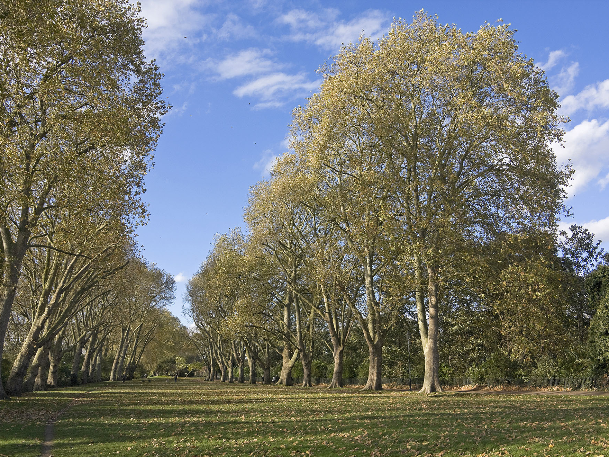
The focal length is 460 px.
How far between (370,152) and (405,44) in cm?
646

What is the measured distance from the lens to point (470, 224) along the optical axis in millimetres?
23448

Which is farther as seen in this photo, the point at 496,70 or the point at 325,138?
the point at 325,138

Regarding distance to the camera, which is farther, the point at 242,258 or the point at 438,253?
the point at 242,258

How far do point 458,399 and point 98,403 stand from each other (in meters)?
17.3

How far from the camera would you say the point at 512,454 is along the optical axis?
8957 millimetres

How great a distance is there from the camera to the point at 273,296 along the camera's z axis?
46157 millimetres

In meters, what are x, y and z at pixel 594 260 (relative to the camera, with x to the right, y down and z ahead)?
(31.20, 3.40, 50.21)

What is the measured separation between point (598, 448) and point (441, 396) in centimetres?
1581

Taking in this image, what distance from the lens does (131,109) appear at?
70.0 feet

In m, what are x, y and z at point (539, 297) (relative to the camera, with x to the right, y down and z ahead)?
(10.31, 3.02, 20.44)

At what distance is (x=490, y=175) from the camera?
25.4 meters

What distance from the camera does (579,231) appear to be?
165ft

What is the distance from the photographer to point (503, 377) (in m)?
32.0

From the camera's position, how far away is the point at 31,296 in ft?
109

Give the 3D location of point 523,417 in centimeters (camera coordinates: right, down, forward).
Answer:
(640, 552, 1365)

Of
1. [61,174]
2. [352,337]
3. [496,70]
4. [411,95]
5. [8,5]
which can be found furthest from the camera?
[352,337]

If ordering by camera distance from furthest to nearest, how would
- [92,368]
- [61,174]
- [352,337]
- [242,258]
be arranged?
1. [92,368]
2. [352,337]
3. [242,258]
4. [61,174]

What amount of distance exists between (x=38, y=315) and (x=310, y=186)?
719 inches

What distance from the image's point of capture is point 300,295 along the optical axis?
37562 millimetres

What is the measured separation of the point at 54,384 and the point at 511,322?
35.1 meters

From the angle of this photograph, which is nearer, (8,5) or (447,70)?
(8,5)

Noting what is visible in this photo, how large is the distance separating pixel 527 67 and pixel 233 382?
52.3 m
